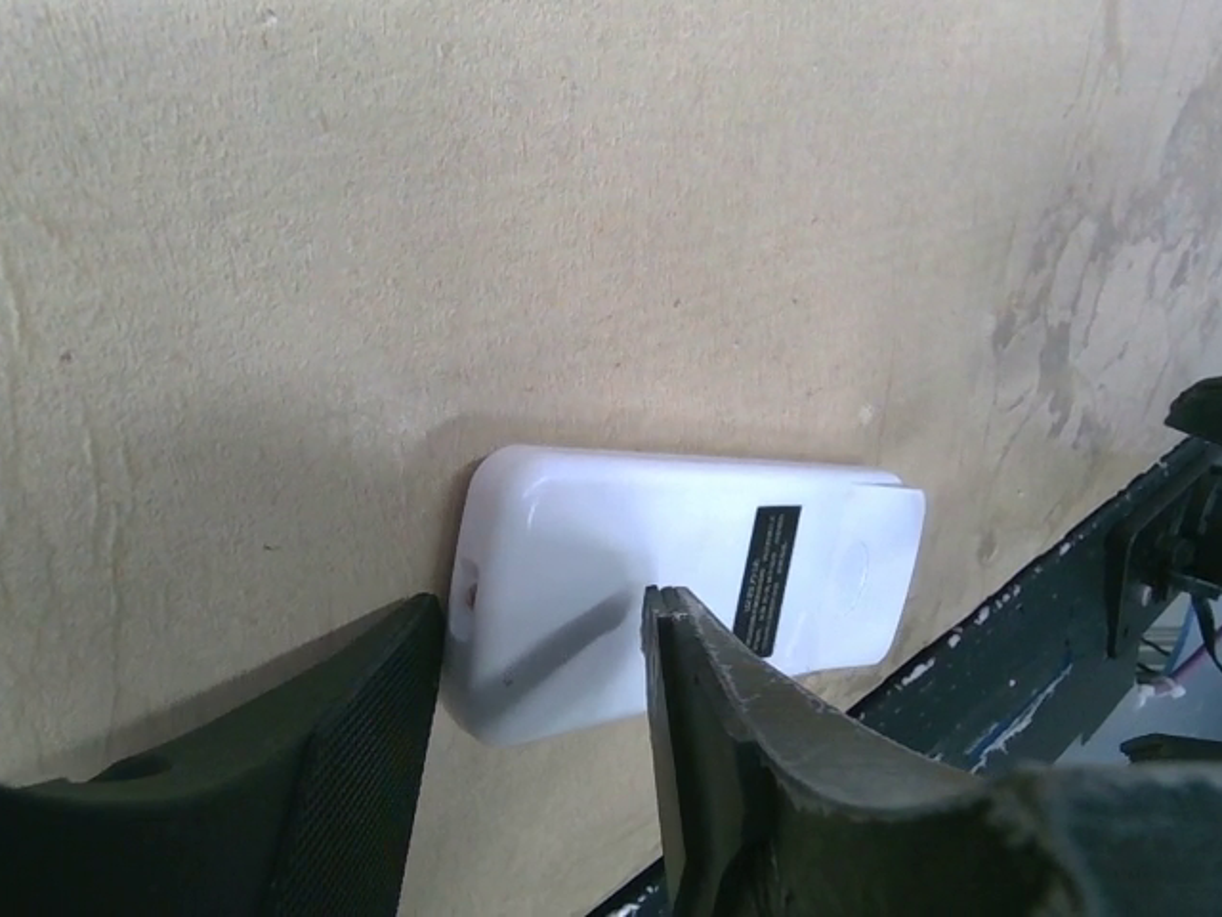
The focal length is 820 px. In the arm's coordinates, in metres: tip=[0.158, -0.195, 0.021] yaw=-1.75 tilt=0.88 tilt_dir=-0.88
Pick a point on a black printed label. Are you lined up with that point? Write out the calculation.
Black printed label: at (776, 516)
Where the gripper would land if lowered straight down: (551, 600)
Offset right in the picture ≈ 0.058 m
Offset up in the picture ≈ 0.006 m
Picture right, in the arm's axes = (cos(yaw), sin(yaw)) = (cos(-1.75), sin(-1.75)) = (-0.178, -0.984)
Picture up, in the arm's axes = (-sin(yaw), cos(yaw)) = (0.984, -0.178)
Move = offset right * picture right + offset up * picture up = 0.058 * (-0.178, -0.984) + 0.006 * (0.984, -0.178) = (-0.004, -0.058) m
Target = tip + move = (0.158, -0.195) + (-0.004, -0.058) = (0.154, -0.253) m
Length of the move = sqrt((-0.004)^2 + (-0.058)^2) = 0.058 m
Lined up (within 0.02 m)? 0.058 >= 0.02, so no
